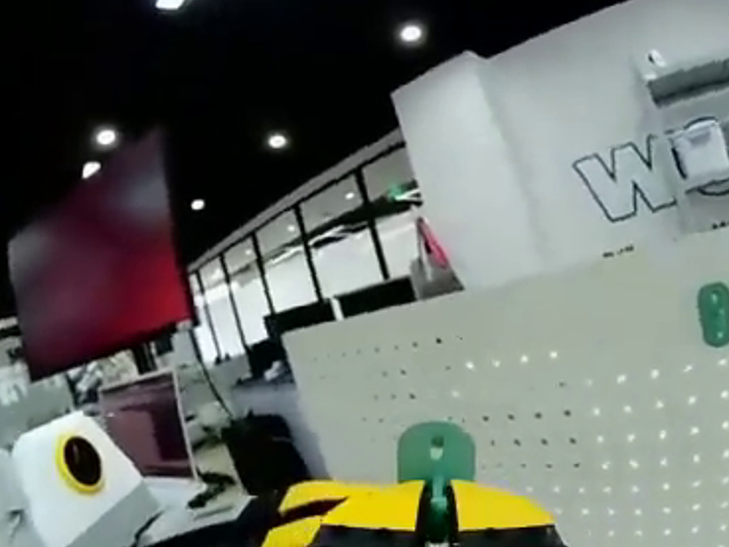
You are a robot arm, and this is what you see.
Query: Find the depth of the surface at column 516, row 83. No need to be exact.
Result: ~256 centimeters
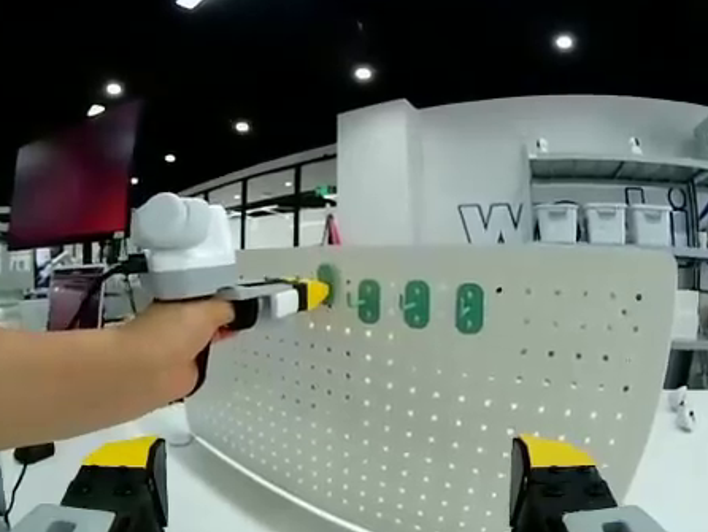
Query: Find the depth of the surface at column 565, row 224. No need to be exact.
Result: ~176 centimeters
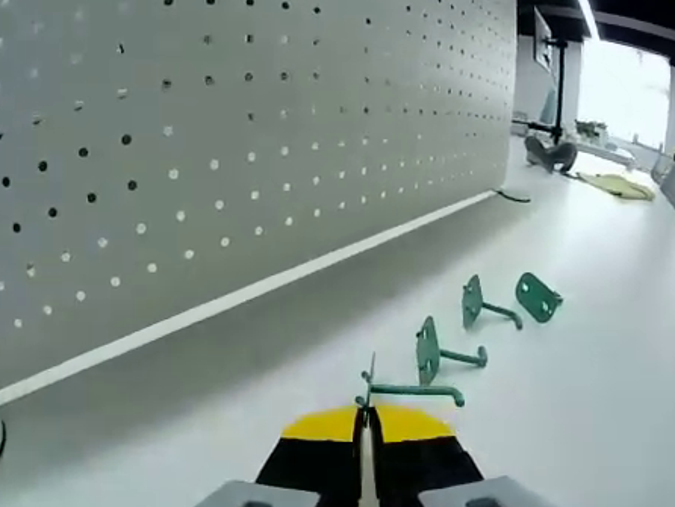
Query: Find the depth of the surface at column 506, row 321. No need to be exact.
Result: ~20 centimeters
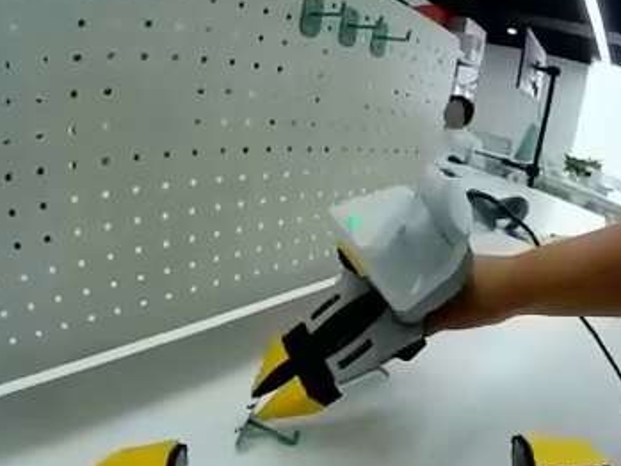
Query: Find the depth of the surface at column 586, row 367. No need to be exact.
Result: ~36 centimeters
